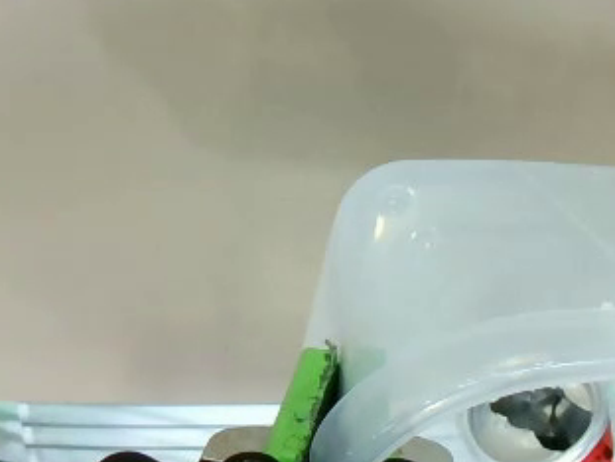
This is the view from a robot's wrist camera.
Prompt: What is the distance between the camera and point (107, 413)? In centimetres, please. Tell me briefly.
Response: 60.7 centimeters, roughly.

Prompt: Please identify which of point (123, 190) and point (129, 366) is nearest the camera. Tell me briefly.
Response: Point (123, 190) is the nearer one.

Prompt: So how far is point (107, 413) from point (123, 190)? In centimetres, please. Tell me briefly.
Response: My estimate is 33.0 centimeters.

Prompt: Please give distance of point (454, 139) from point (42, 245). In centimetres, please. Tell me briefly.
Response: I'd say 22.1 centimeters.

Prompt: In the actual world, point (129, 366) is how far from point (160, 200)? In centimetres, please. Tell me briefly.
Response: Looks like 11.3 centimeters.

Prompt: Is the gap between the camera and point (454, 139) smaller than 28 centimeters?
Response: no

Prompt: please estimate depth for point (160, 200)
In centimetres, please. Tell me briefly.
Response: I'd estimate 35.3 centimeters.

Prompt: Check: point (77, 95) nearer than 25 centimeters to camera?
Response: no

